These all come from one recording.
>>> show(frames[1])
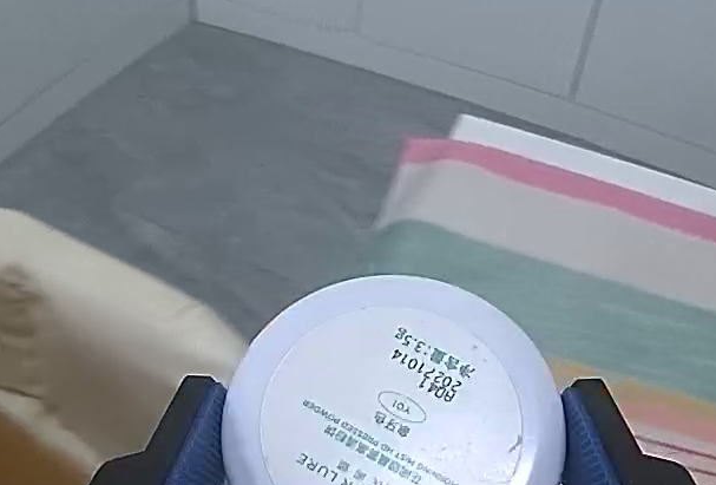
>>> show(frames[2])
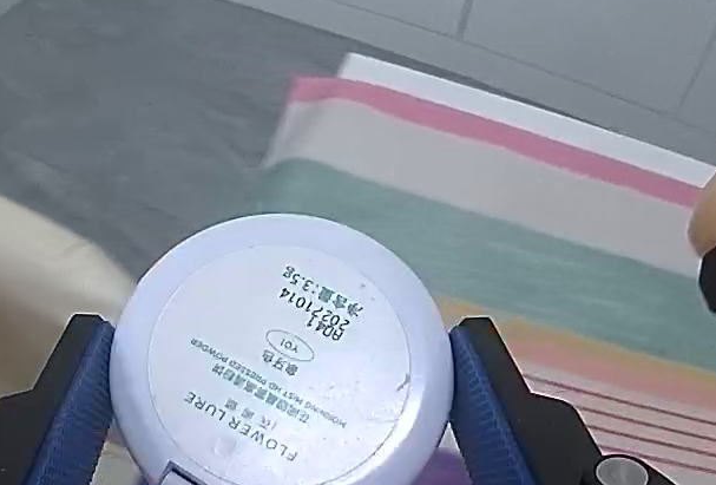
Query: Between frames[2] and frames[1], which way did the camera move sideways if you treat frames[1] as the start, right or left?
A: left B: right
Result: B
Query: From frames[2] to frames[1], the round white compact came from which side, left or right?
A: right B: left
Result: B
